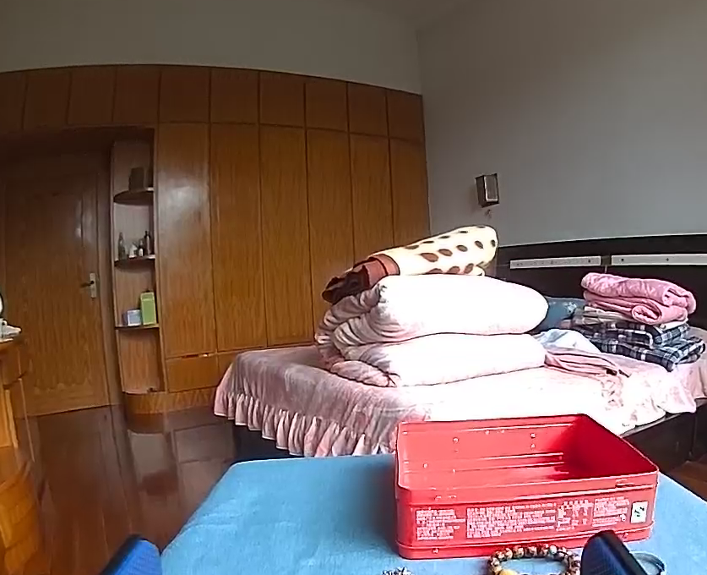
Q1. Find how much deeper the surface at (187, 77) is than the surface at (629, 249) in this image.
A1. 84cm

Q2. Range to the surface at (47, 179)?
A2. 354cm

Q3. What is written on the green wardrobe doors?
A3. The wardrobe doors are brown wood, not green, and no writing is visible on them.

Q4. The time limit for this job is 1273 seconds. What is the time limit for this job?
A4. The time limit is 1273 seconds.

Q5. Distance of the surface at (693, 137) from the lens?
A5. 239cm

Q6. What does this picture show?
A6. It shows a bedroom with folded bedding piled on a bed, wooden wardrobes along the wall, and an open red box on a blue surface in front.

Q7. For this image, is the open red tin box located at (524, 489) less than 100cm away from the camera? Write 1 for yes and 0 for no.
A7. 1

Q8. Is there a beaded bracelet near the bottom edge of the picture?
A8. Yes, a beaded bracelet is there.

